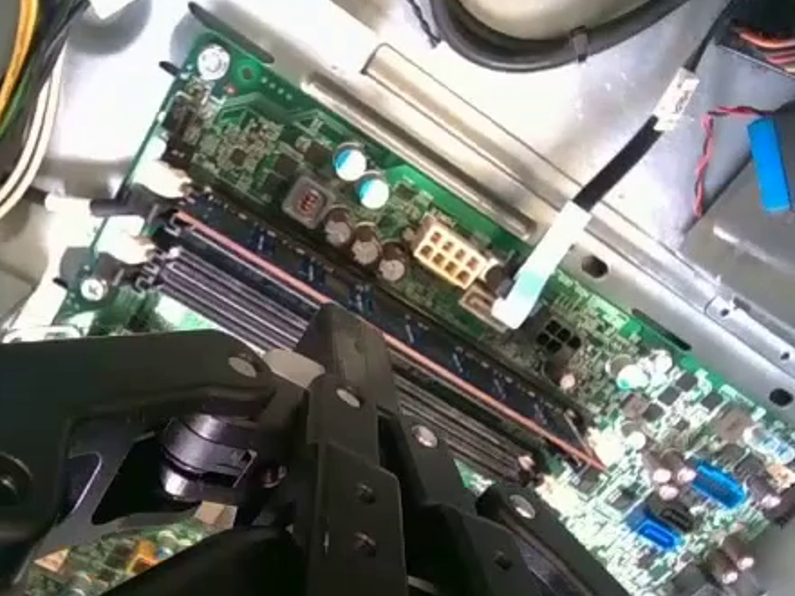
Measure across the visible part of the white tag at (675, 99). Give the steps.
Real size ≈ 1.5 cm
Edges: (658, 128), (692, 73)
Size in pixels = √((692 - 658)² + (128 - 73)²) = 65 px
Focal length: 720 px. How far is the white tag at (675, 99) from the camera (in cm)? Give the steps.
Depth = focal length · real size / size in pixels = 720 · 1.5 / 65 = 16.6 cm
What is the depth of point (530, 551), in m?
0.11
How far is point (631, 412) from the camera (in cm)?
22.7
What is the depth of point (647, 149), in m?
0.19
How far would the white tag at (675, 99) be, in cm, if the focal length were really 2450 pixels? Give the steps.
Depth = focal length · real size / size in pixels = 2450 · 1.5 / 65 = 56.5 cm
